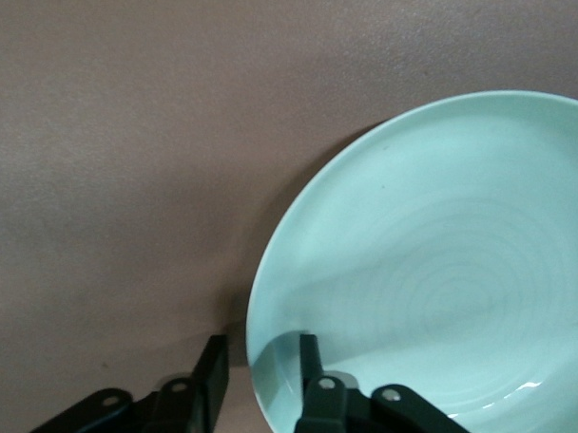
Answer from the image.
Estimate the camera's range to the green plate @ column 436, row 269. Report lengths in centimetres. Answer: It's about 15.4 cm away.
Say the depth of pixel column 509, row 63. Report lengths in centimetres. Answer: Roughly 14.2 cm.
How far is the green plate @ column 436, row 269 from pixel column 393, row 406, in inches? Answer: Estimated: 2.7 in.
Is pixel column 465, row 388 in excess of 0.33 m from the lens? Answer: no
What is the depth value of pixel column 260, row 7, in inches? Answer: I'd say 5.2 in.
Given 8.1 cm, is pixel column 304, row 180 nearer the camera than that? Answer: no
